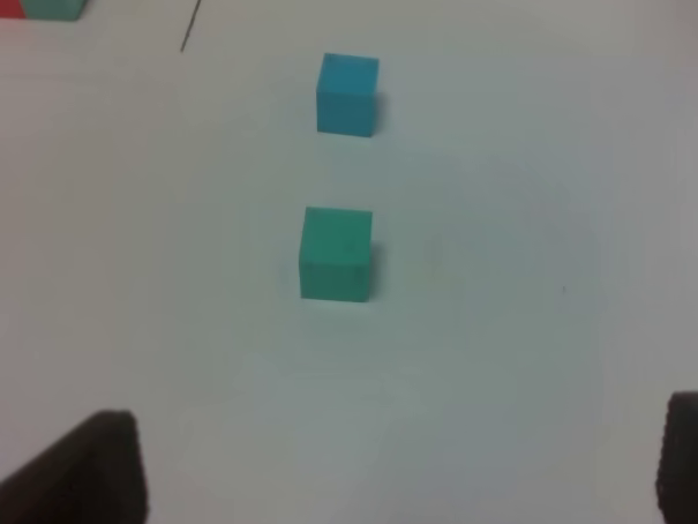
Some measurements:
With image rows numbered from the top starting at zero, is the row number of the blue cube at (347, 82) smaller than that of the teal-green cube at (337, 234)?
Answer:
Yes
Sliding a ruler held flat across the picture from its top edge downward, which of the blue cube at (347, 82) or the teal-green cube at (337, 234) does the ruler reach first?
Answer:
The blue cube
